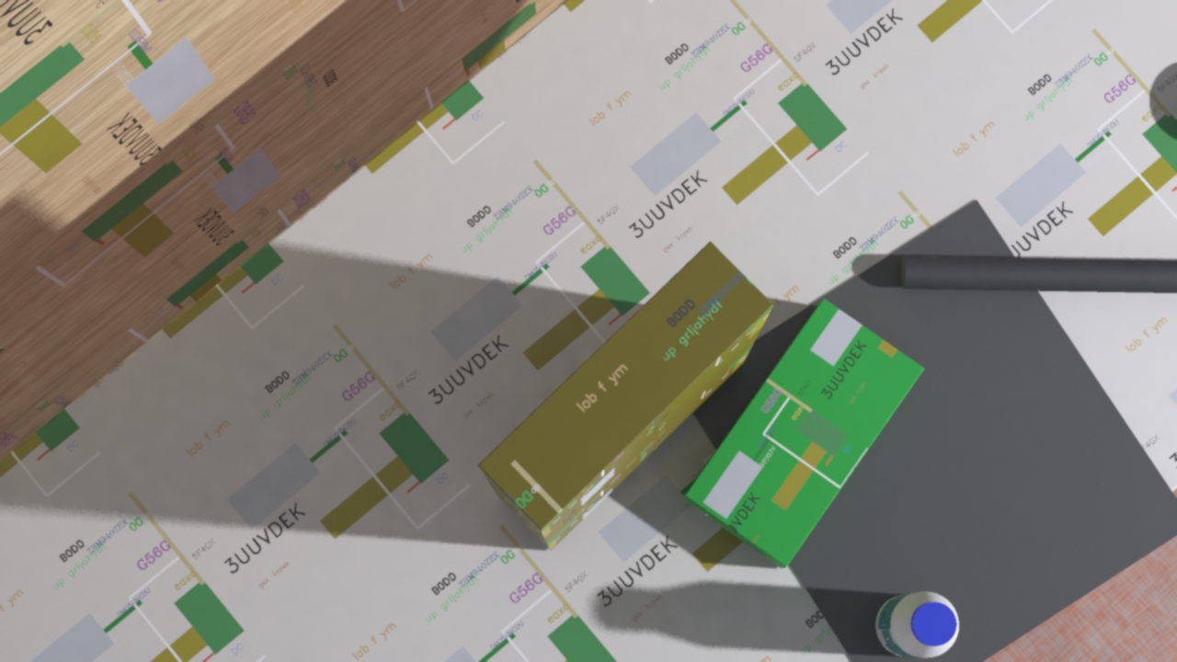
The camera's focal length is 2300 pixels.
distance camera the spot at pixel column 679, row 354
1.42 metres

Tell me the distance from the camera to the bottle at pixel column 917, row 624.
1.57 metres

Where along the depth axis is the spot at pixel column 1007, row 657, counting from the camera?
2.39 metres

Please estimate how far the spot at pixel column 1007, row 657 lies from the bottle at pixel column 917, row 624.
0.87 metres

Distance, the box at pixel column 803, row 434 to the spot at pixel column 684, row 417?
0.09 metres

